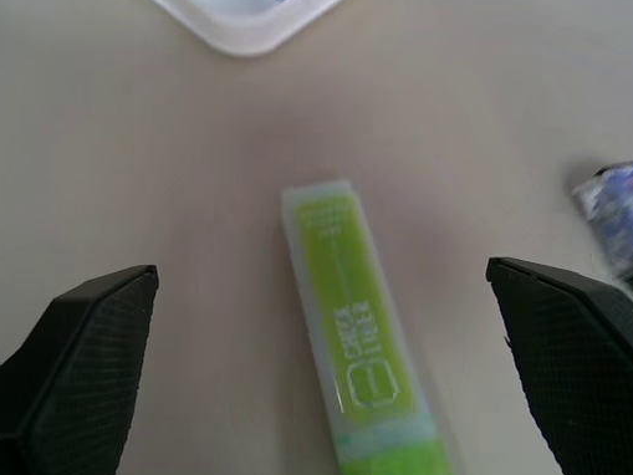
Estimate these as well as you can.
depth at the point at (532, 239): 7in
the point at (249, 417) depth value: 6in
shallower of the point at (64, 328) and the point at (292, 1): The point at (64, 328)
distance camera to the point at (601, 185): 7in
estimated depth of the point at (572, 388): 3in
